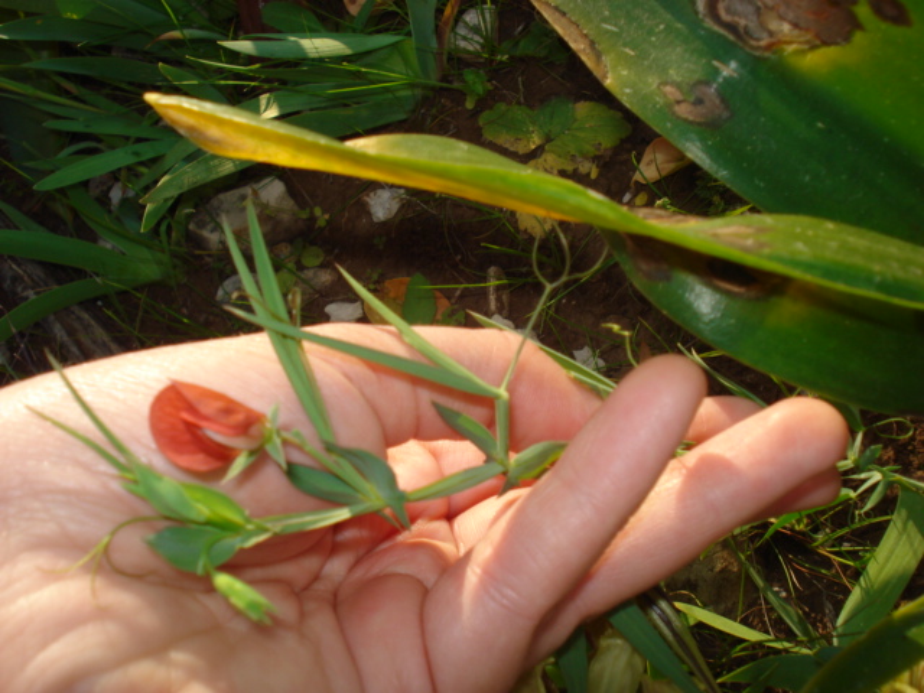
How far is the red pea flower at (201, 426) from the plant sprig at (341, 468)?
0.9 inches
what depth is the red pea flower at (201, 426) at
7.4 inches
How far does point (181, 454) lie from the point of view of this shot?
7.5 inches
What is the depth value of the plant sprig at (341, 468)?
7.5 inches
